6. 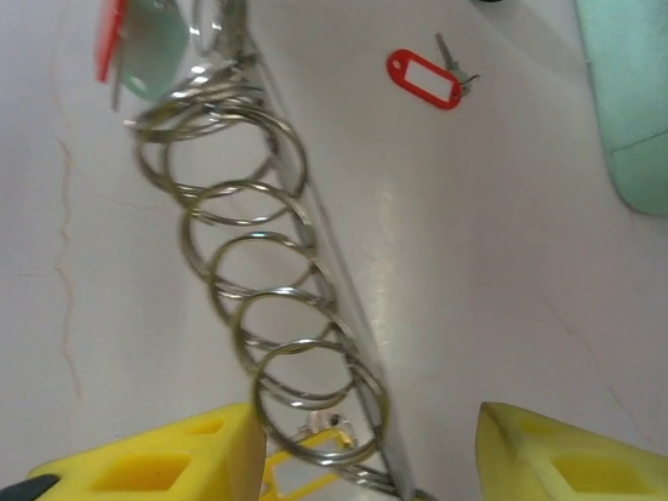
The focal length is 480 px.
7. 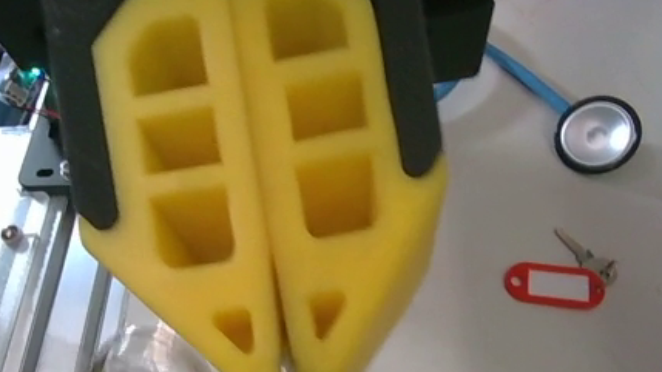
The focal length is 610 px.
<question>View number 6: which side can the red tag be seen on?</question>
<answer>left</answer>
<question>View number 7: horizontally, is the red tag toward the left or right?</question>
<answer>right</answer>
